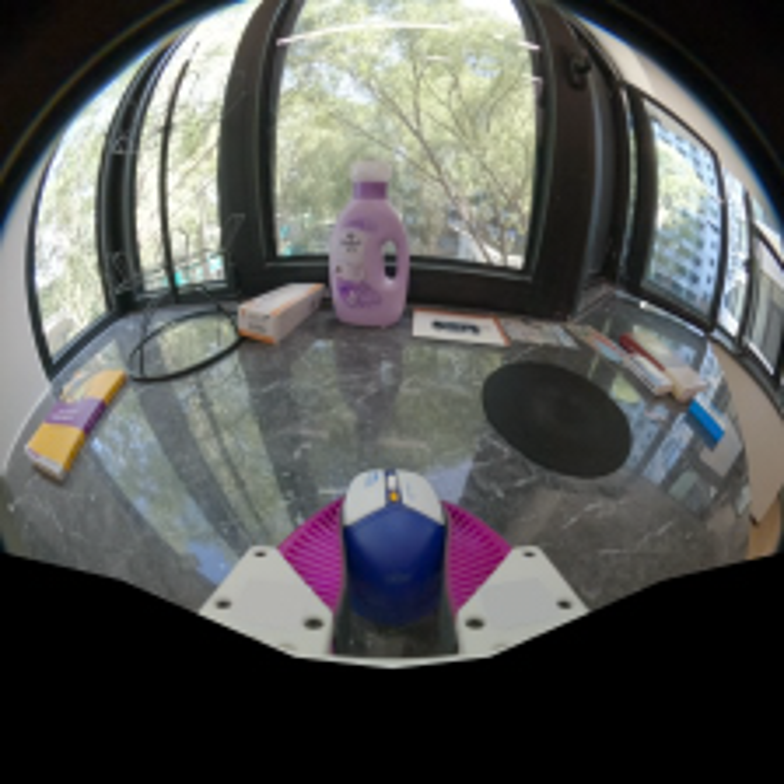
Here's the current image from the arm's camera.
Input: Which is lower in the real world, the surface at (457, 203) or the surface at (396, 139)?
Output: the surface at (457, 203)
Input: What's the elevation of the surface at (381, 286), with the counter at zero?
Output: 7.0 cm
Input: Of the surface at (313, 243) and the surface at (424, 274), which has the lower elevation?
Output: the surface at (424, 274)
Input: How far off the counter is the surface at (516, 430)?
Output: 0.0 cm
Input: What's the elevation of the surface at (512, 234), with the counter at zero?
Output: 16.6 cm
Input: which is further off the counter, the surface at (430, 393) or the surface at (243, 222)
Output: the surface at (243, 222)
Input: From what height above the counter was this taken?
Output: 21.4 cm
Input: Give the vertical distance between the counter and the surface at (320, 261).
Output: 8.5 cm
